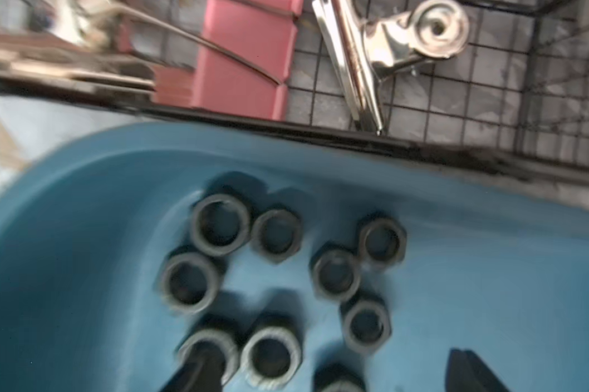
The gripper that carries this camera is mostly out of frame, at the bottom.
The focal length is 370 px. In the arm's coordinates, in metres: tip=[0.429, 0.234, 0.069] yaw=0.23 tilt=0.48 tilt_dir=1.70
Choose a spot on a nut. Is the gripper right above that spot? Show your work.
Nut: pixel (192, 277)
Where the gripper would land: (334, 308)
Gap right in the image ≈ -0.052 m
Gap up in the image ≈ 0.010 m
Image right, in the arm's axes = (cos(yaw), sin(yaw)) = (cos(0.23), sin(0.23)) = (0.974, 0.228)
Image up, in the arm's axes = (-sin(yaw), cos(yaw)) = (-0.228, 0.974)
Move = gap right · image right + gap up · image up = -0.052 · (0.974, 0.228) + 0.010 · (-0.228, 0.974) = (-0.053, -0.002) m
Goal = tip + move = (0.429, 0.234) + (-0.053, -0.002) = (0.376, 0.232) m
Length of the move = √((-0.053)² + (-0.002)²) = 0.053 m
Lined up (within 0.02 m)? 0.053 ≥ 0.02, so no
